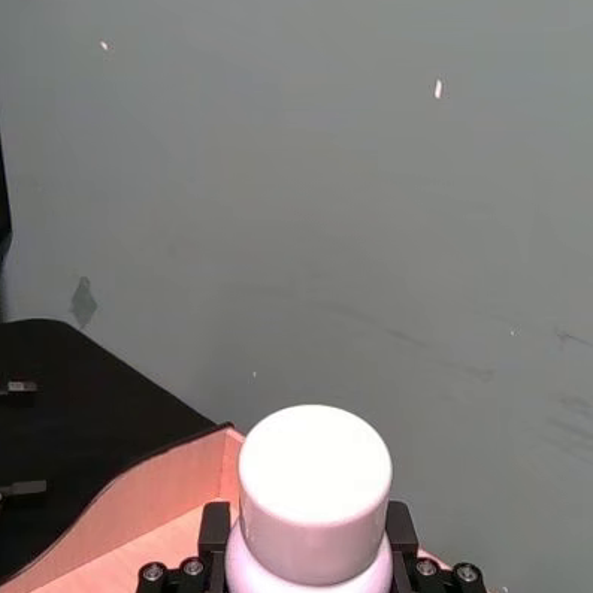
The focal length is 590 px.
What's the minimum gripper opening that fits around the cap located at (314,463)? I need it in millimeters. Tell me briefly.
Width-wise, the cap located at (314,463) comes in at 31 millimetres.

Distance of the cap located at (314,463) from the lens? I need it in millimeters. Tell me briefly.
The depth at the cap located at (314,463) is 129 millimetres.

